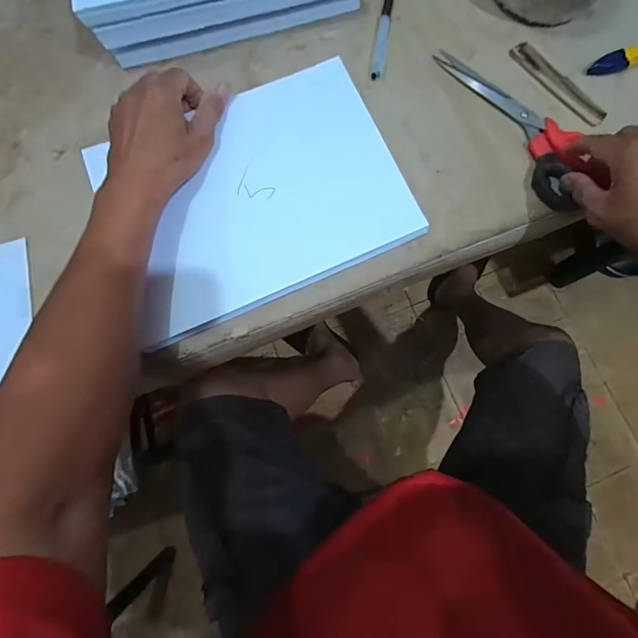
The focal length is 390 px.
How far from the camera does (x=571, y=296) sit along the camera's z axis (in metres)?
0.963

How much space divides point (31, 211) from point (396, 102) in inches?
15.16

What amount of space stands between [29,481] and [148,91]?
301 mm

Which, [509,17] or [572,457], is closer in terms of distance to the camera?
[509,17]

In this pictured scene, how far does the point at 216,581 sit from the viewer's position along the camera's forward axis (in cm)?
53.2

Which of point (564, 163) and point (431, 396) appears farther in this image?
point (431, 396)

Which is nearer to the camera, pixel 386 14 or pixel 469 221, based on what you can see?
pixel 469 221

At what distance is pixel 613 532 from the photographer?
90.4 centimetres

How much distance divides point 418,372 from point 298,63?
2.587ft

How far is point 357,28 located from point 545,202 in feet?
0.947

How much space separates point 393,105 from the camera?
38.2cm

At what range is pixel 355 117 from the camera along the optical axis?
14.63 inches

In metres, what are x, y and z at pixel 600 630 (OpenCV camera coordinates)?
(0.187, 0.201, 0.263)

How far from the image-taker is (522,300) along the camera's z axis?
101.9 cm

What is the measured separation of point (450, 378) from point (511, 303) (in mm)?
268

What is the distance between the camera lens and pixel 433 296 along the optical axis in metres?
1.023

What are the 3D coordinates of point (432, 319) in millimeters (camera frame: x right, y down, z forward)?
(308, -8, 1005)

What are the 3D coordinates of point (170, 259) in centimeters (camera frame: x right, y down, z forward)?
(-13.1, -5.9, 37.4)

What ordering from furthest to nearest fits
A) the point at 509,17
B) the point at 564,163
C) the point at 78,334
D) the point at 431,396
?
the point at 431,396 → the point at 509,17 → the point at 564,163 → the point at 78,334

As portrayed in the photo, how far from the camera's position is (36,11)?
1.488ft

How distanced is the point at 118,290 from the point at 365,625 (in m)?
0.335

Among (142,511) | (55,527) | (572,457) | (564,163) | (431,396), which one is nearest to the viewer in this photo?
(55,527)

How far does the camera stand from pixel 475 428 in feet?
1.930
